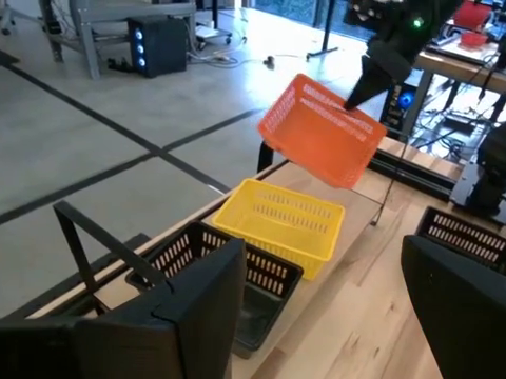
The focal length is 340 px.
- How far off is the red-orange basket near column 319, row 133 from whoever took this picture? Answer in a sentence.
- The camera is separated from the red-orange basket by 0.496m.
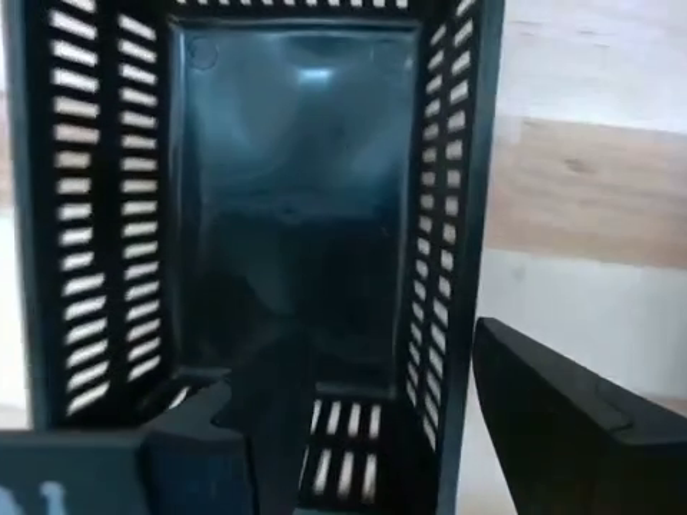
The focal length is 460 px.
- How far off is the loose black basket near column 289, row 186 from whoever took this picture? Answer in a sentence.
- The camera is separated from the loose black basket near column 289, row 186 by 0.158m.
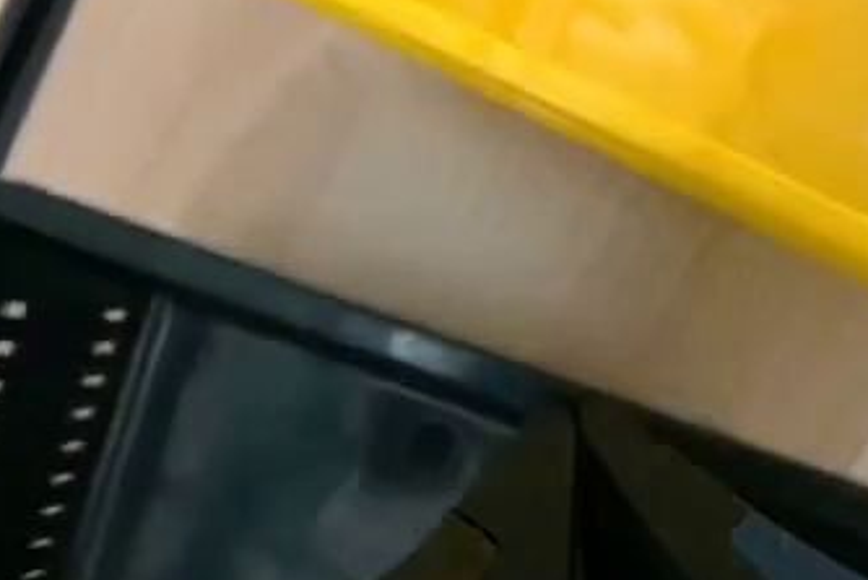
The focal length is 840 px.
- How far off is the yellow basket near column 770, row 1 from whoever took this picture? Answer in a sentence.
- The camera is separated from the yellow basket near column 770, row 1 by 0.205m.
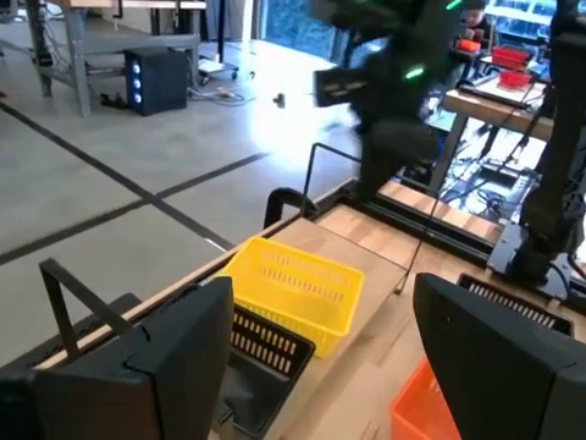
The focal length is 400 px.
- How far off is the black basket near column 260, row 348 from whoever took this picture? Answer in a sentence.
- The camera is separated from the black basket near column 260, row 348 by 0.414m.
